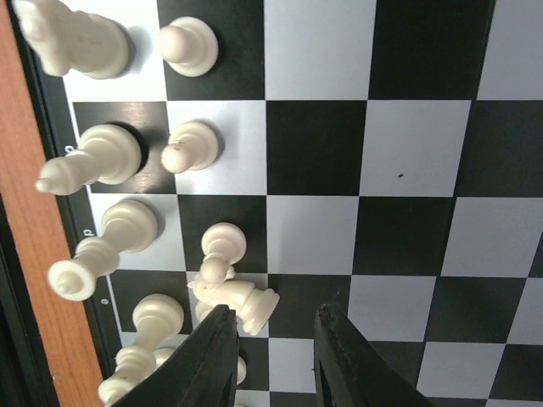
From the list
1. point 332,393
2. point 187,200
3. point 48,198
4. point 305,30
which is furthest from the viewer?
point 48,198

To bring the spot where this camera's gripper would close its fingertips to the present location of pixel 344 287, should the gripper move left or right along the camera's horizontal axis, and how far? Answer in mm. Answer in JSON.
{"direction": "right", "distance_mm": 27}

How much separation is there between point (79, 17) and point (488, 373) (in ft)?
0.634

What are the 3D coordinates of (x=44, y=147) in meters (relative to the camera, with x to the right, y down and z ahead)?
(-0.079, -0.019, 0.114)

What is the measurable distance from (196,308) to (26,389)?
6.58 inches

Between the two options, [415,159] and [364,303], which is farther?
[364,303]

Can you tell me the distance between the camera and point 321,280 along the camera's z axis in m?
0.126

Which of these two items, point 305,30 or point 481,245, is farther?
point 481,245

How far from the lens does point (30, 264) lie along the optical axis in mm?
152

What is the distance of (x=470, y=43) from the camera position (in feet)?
0.313

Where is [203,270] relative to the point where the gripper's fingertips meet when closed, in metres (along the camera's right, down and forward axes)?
(-0.022, -0.013, 0.006)

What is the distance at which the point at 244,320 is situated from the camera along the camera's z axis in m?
0.118

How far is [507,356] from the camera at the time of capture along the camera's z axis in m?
0.136

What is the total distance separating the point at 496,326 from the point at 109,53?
16.8 centimetres

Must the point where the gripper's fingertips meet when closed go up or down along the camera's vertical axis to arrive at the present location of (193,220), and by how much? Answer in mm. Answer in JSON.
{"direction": "up", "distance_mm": 28}

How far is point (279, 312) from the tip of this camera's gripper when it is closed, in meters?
0.039

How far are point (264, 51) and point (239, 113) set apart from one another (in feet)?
0.065

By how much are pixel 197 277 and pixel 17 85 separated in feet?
0.322

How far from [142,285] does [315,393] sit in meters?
0.090

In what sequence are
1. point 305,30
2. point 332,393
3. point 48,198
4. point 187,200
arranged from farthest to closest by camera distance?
point 48,198 → point 187,200 → point 305,30 → point 332,393

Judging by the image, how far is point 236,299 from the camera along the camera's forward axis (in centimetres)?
12.0

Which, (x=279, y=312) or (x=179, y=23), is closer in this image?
(x=179, y=23)

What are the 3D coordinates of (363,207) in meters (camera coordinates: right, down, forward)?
(0.032, 0.002, 0.115)

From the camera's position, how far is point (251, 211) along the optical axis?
0.118 metres

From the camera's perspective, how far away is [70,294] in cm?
8.7

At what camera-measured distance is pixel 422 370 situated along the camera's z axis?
141mm

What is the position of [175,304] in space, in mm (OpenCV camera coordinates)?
(-38, 40, 131)
